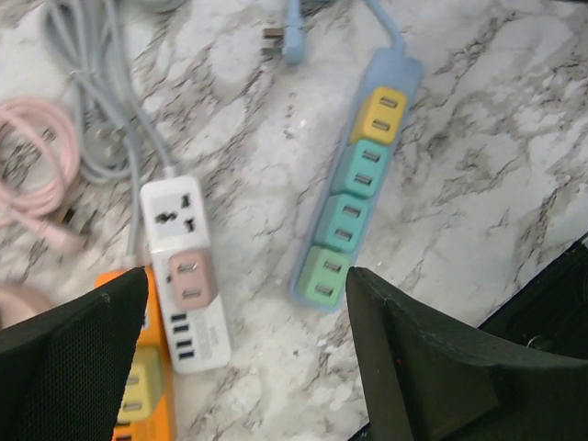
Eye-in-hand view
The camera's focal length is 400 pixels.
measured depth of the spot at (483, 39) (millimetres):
387
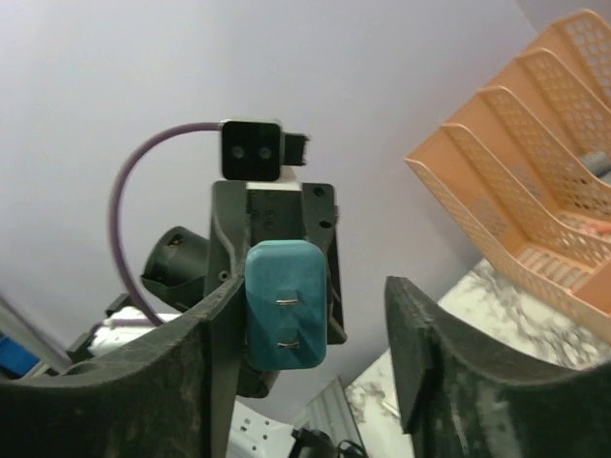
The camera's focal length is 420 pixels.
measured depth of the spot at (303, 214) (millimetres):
249
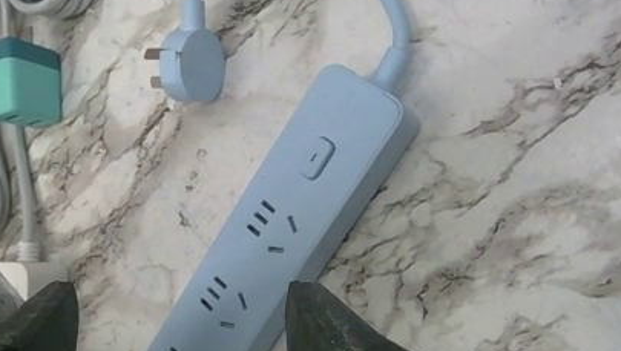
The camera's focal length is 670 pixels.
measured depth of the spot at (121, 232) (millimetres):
365
